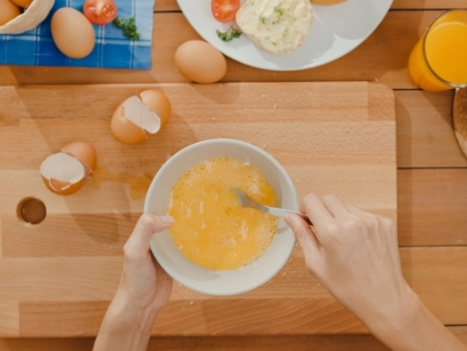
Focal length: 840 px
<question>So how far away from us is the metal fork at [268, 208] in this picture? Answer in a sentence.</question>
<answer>The metal fork at [268, 208] is at a depth of 85.7 cm.</answer>
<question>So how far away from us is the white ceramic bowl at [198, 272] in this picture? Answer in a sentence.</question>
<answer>The white ceramic bowl at [198, 272] is at a depth of 87.4 cm.</answer>
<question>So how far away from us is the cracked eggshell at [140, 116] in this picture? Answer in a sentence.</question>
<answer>The cracked eggshell at [140, 116] is at a depth of 91.6 cm.</answer>
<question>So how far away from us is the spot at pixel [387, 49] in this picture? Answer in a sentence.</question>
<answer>The spot at pixel [387, 49] is at a depth of 98.8 cm.</answer>
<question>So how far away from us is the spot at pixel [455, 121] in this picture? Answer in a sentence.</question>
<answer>The spot at pixel [455, 121] is at a depth of 98.5 cm.</answer>
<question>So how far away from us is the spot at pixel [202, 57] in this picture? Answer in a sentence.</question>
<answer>The spot at pixel [202, 57] is at a depth of 93.0 cm.</answer>
